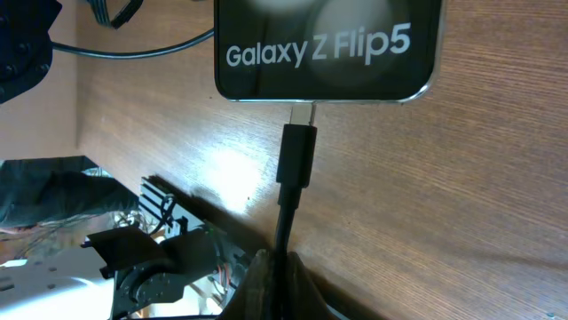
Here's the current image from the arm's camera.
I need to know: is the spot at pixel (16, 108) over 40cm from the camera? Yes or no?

yes

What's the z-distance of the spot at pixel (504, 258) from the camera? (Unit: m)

0.221m

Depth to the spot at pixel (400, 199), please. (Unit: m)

0.263m

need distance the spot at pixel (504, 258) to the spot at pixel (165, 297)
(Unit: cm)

31.6cm

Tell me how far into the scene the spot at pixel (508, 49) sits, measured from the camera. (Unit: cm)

20.6cm

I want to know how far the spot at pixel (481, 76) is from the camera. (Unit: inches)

8.6in

